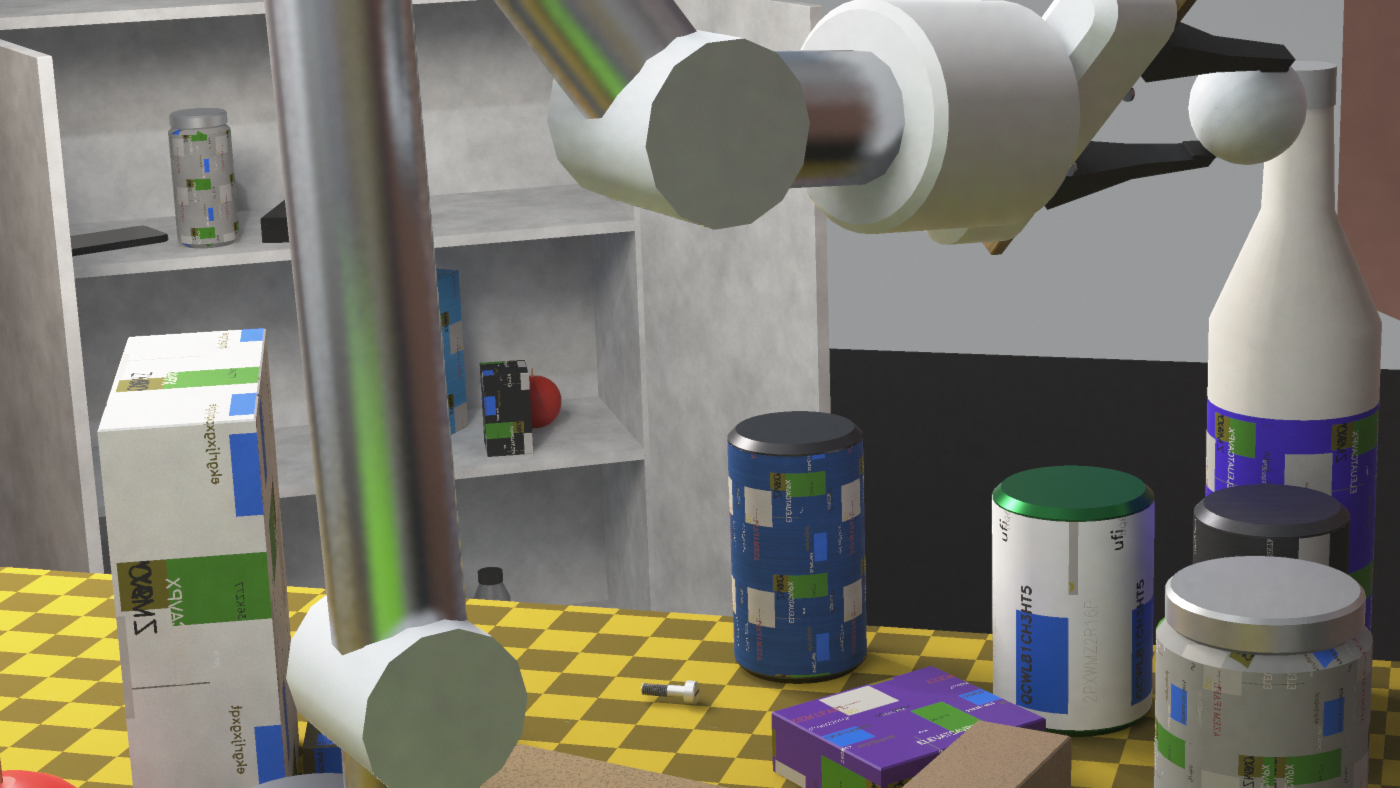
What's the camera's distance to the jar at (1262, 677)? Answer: Approximately 96.7 centimetres
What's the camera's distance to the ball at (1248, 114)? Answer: Approximately 86.2 centimetres
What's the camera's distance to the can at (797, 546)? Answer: Approximately 122.6 centimetres
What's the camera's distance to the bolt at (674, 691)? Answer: Approximately 122.7 centimetres
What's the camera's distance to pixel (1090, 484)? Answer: Approximately 117.9 centimetres
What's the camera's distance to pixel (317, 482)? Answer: Approximately 73.1 centimetres
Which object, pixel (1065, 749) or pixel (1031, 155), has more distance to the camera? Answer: Pixel (1065, 749)
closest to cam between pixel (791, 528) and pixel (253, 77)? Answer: Pixel (791, 528)
